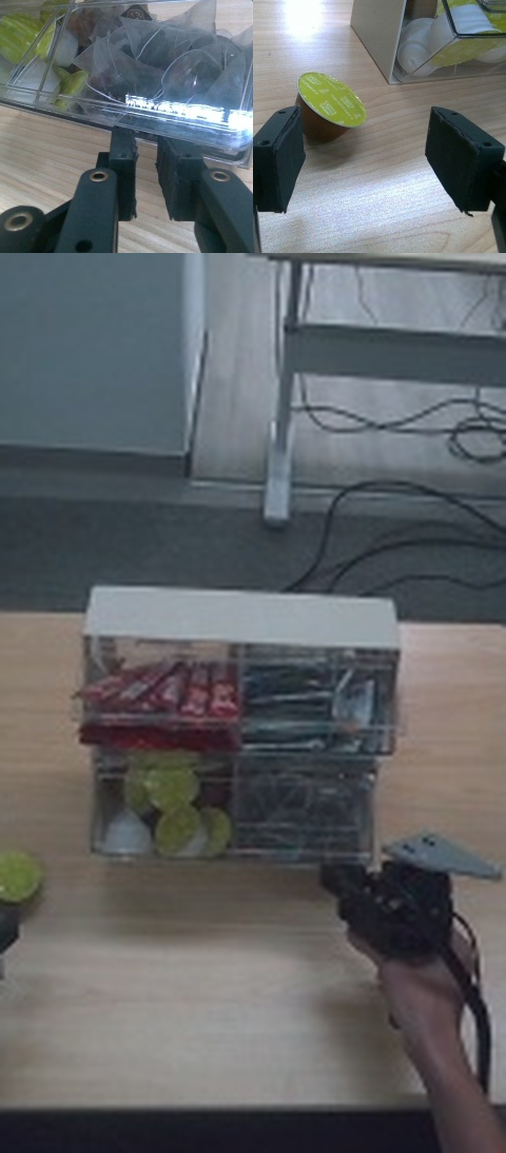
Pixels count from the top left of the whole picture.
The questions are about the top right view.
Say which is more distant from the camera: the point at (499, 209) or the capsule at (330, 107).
The capsule at (330, 107)
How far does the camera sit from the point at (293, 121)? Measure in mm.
Roughly 90mm
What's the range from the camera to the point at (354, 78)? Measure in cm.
Roughly 22.6cm
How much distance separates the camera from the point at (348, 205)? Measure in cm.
Roughly 14.2cm
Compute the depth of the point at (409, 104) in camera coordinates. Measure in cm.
Roughly 22.0cm
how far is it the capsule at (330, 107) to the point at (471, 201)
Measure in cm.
Roughly 9.3cm
